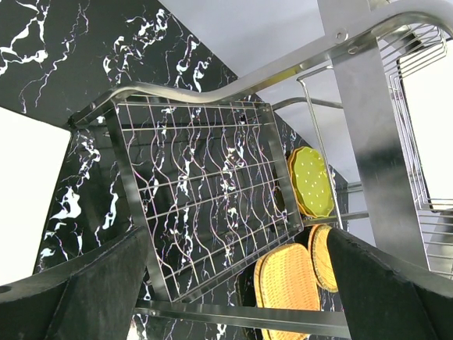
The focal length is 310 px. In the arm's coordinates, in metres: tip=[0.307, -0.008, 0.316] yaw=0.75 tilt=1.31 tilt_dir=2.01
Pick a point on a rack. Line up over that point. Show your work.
Rack: pixel (356, 24)
Spot straight below the gripper: (34, 258)
Error right in the picture ≈ 0.040 m
Error up in the picture ≈ 0.122 m
Picture right, in the arm's axes = (cos(yaw), sin(yaw)) = (cos(0.75), sin(0.75)) = (0.732, 0.682)
Picture up, in the arm's axes = (-sin(yaw), cos(yaw)) = (-0.682, 0.732)
Move = error right × picture right + error up × picture up = 0.040 × (0.732, 0.682) + 0.122 × (-0.682, 0.732) = (-0.054, 0.117) m
Target = tip + move = (0.307, -0.008) + (-0.054, 0.117) = (0.253, 0.109) m
Distance to move = √((-0.054)² + 0.117²) = 0.129 m
Already lined up (within 0.02 m)? 0.129 ≥ 0.02, so no
